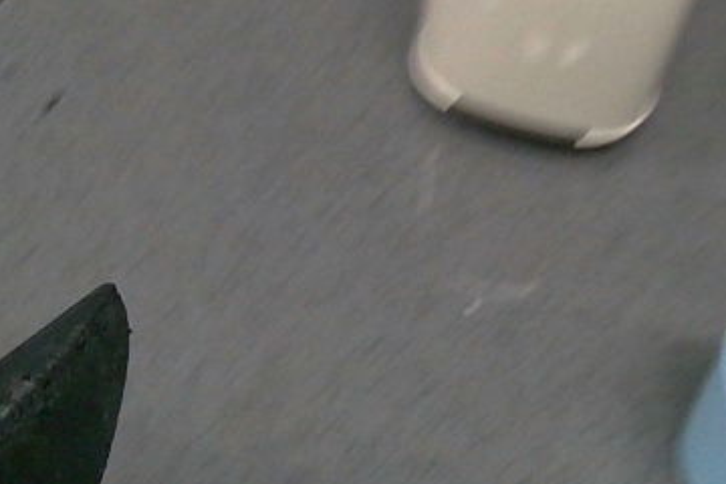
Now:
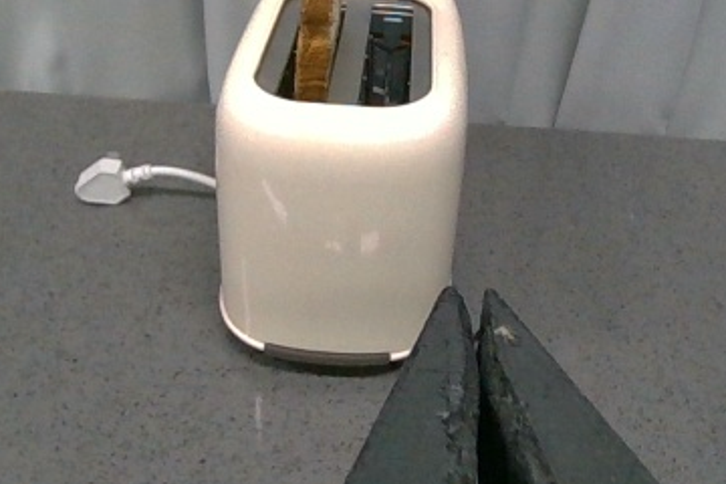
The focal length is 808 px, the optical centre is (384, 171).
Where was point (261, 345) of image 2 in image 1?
[455, 96]
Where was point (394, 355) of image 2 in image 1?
[591, 134]
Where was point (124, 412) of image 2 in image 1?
[309, 138]
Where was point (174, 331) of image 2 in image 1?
[365, 73]
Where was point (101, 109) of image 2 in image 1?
out of view
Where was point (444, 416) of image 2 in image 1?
on the gripper
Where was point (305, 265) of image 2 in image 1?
[517, 21]
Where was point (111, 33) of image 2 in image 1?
out of view
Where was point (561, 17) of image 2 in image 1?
out of view
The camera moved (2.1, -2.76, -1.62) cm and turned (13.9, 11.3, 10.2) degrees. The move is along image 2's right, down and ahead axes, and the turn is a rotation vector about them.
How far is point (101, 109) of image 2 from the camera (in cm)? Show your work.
Match in image 1: out of view, so can't triangulate
Depth ≈ 68.3 cm
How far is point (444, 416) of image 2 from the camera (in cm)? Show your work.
Match in image 1: it moves with the camera, so can't triangulate
Depth ≈ 7.5 cm
